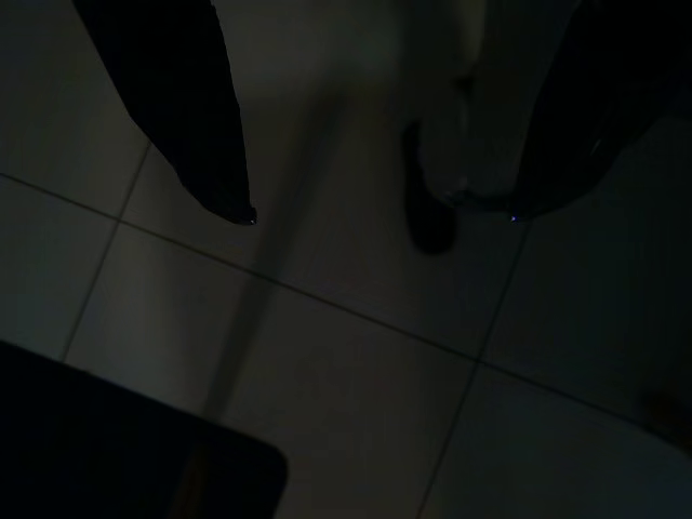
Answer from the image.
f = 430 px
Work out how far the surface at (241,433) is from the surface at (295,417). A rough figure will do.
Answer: 8 cm
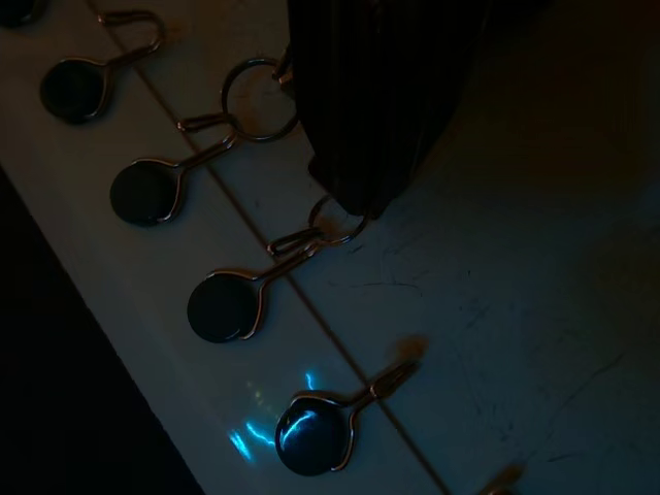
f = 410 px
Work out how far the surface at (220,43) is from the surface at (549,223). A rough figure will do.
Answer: 11 cm
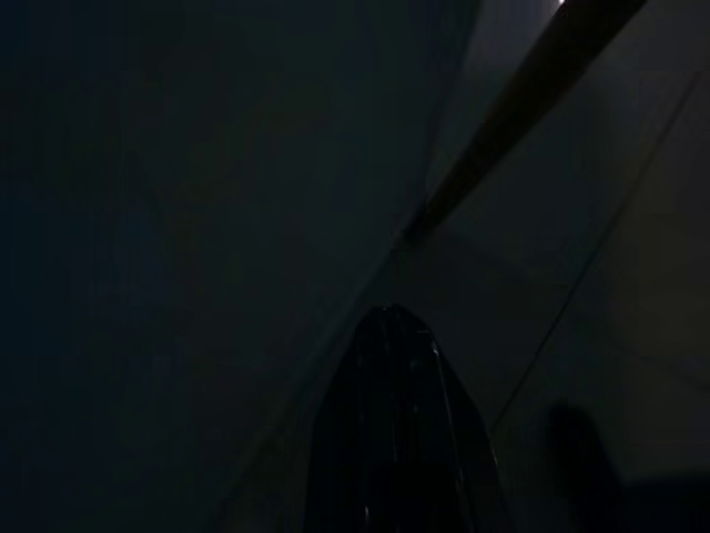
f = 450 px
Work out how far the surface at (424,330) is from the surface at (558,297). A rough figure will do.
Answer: 69 cm
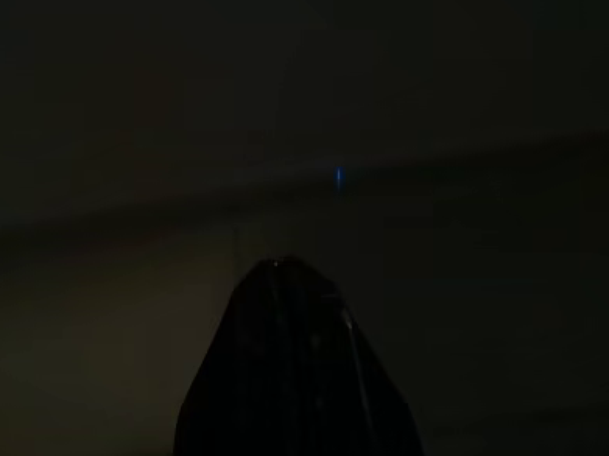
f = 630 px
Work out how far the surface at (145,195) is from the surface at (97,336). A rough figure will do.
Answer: 19 cm
